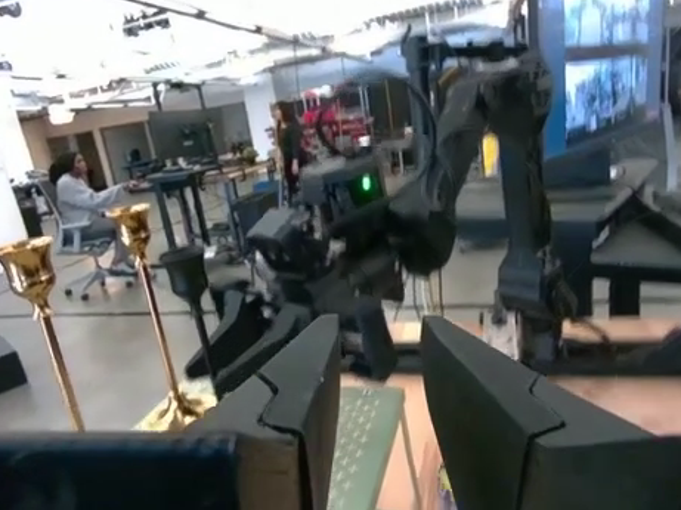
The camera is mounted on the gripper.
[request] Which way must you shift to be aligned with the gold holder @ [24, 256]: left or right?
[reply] From what I can see, left.
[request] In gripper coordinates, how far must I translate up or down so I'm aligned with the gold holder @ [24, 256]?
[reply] It's 4.1 cm down.
